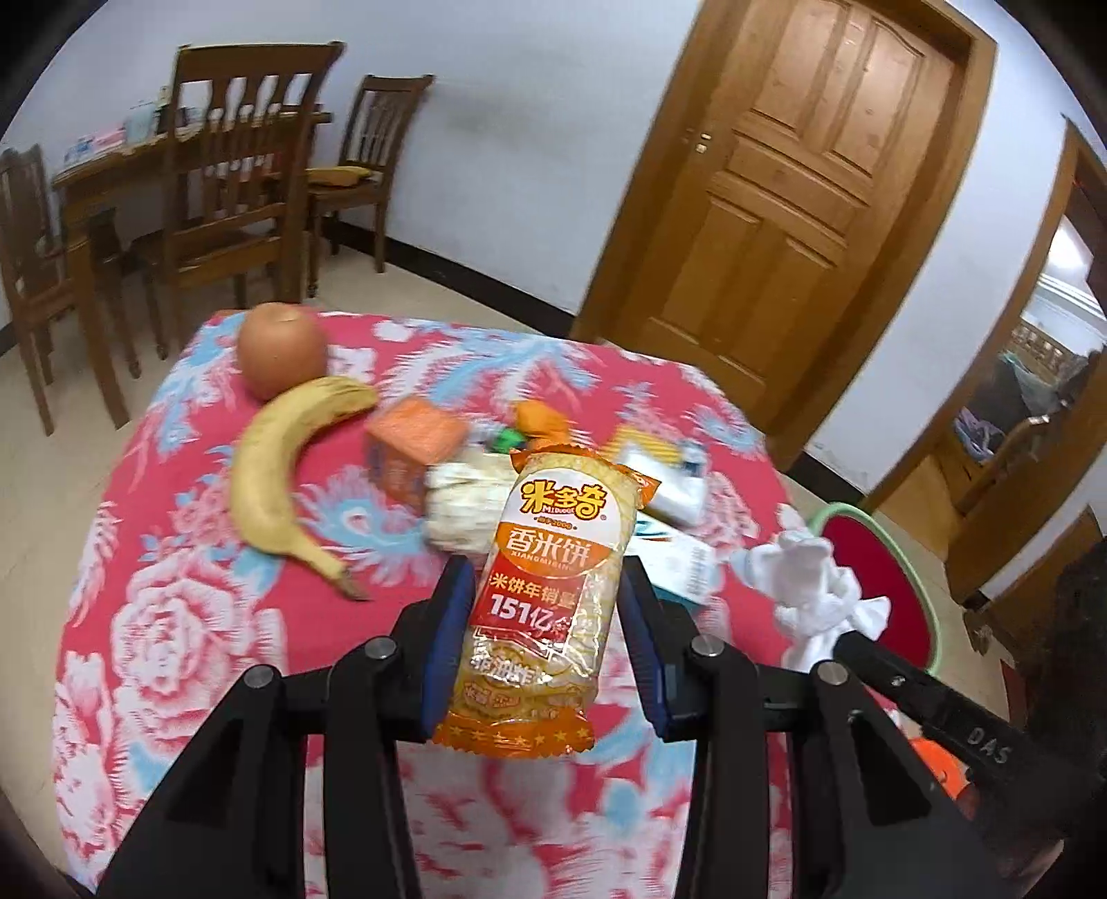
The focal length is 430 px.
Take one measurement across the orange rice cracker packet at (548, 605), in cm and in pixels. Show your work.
True span ~ 3.7 cm
Endpoints: (478, 586), (610, 622)
Span in the image = sqrt((610 - 478)**2 + (622 - 586)**2) = 137 px
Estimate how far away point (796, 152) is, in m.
1.005
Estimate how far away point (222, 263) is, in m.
0.710
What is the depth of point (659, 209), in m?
1.317
